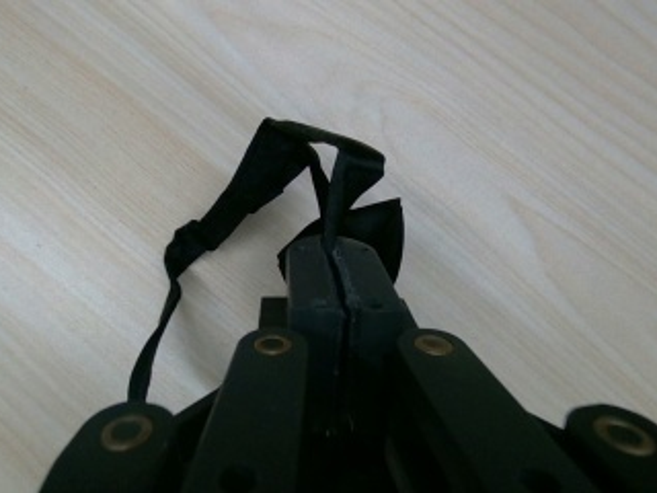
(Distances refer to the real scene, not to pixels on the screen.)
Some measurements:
Operator: How much is the distance from the point at [387, 169] to the point at [356, 40]?
Robot: Looks like 6.0 cm.
Operator: Next: the point at [522, 54] or the point at [27, 422], which is closer to the camera?
Robot: The point at [27, 422] is closer.
Operator: What's the z-distance of the thin strap at [208, 233] from the camera?
Robot: 18.3 cm, roughly.
Operator: Could you estimate how far the point at [356, 40] is from the camera?
Robot: About 20.1 cm from the camera.
Operator: The point at [639, 381] is how far from the camera?
Robot: Depth: 20.4 cm.
Operator: Looking at this photo, what's the depth of the point at [40, 81]?
Robot: I'd say 18.3 cm.
Operator: How far away from the viewer does the point at [19, 140] sit?
Robot: The point at [19, 140] sits about 18.0 cm away.
